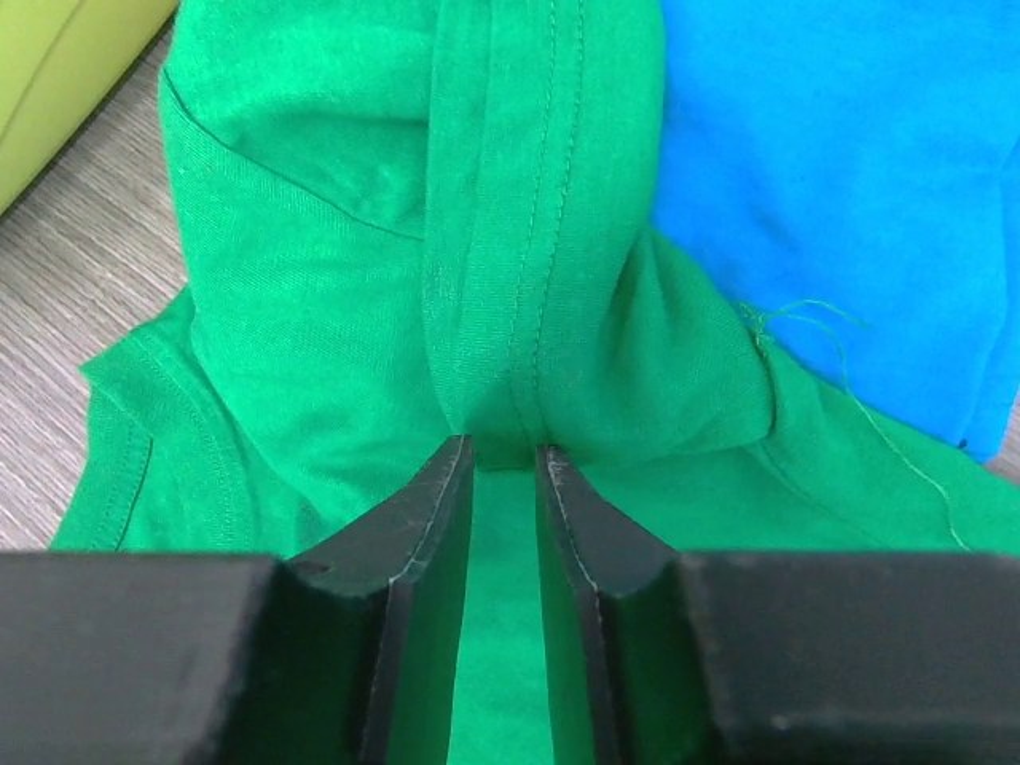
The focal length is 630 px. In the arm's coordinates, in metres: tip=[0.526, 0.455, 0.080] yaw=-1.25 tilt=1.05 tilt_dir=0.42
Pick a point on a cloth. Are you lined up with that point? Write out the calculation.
Cloth: pixel (411, 182)
Going straight down, the gripper lands at: (500, 456)
Error right in the image: about -0.019 m
Error up in the image: about 0.063 m
Image right, in the arm's axes = (cos(yaw), sin(yaw)) = (cos(-1.25), sin(-1.25)) = (0.315, -0.949)
Image up, in the arm's axes = (-sin(yaw), cos(yaw)) = (0.949, 0.315)
Move = error right * image right + error up * image up = -0.019 * (0.315, -0.949) + 0.063 * (0.949, 0.315) = (0.054, 0.038) m
New position = tip + move = (0.526, 0.455) + (0.054, 0.038) = (0.580, 0.493) m
Distance to move = sqrt(0.054^2 + 0.038^2) = 0.066 m
Lined up (within 0.02 m)? 0.066 >= 0.02, so no
